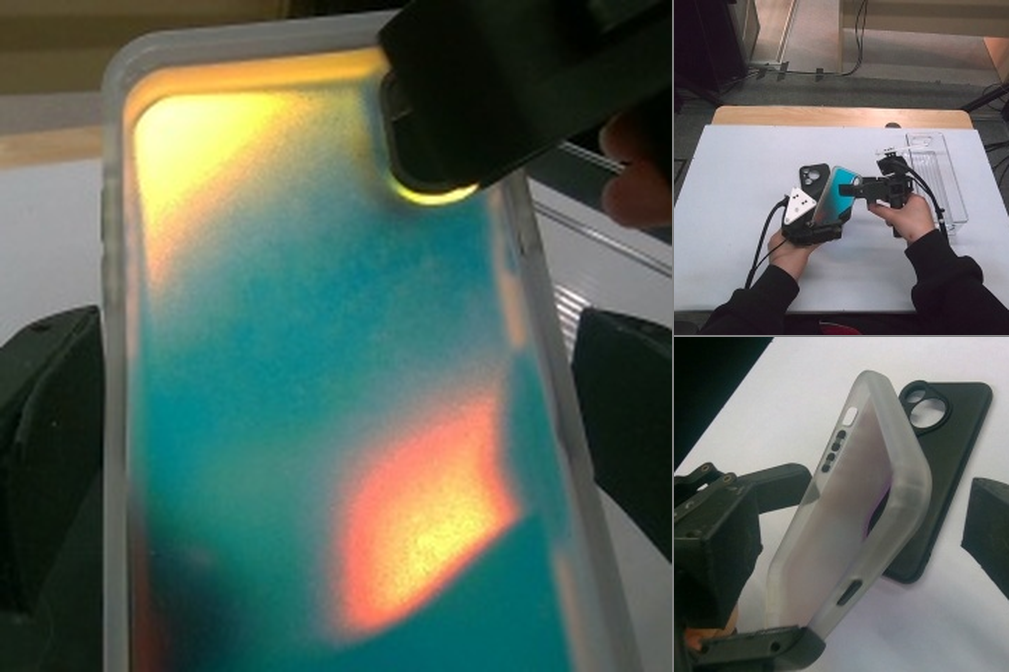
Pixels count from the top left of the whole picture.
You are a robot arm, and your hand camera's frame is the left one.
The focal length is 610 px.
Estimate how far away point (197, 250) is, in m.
0.093
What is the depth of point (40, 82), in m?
1.418
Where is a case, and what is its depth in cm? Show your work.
Pixel: (340, 421)
Edges: (108, 344), (559, 341)
Span in pixels = √((559 - 108)² + (344 - 341)²) = 451 px
True span ≈ 6.4 cm
Depth = focal length × true span / span in pixels = 610 × 6.4 / 451 = 8.7 cm
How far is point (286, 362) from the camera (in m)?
0.088
